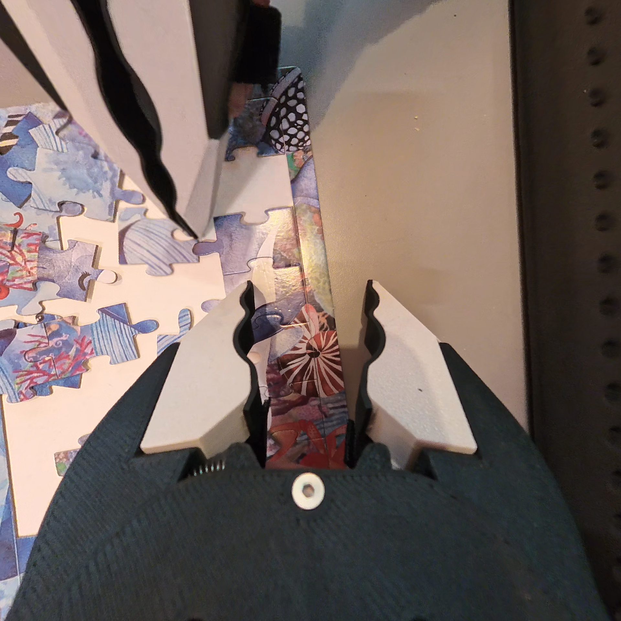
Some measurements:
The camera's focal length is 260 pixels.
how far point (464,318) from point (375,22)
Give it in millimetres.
approx. 185mm

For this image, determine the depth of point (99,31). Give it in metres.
approx. 0.083m

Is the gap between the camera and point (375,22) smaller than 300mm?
yes

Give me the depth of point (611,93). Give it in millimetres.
approx. 135mm

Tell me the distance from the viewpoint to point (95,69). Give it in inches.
approx. 3.4in

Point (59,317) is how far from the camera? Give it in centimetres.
approx. 15.5cm

